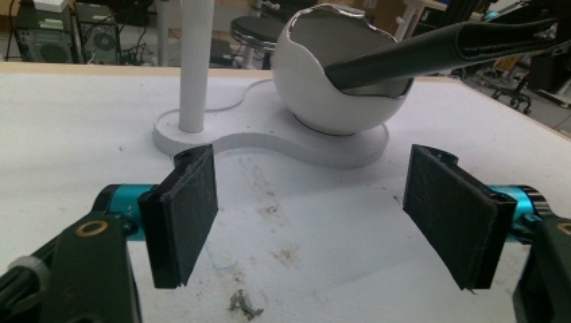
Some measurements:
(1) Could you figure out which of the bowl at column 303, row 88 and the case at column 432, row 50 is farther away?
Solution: The bowl lies farther out.
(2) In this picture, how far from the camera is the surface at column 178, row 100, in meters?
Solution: I'd estimate 0.305 m.
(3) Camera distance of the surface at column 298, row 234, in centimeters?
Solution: Maybe 20.0 cm.
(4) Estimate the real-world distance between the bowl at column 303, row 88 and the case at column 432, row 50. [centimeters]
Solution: About 10.6 cm.
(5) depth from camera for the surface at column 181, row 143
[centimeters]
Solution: Depth: 22.8 cm.
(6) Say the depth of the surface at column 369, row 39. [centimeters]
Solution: 31.3 cm.
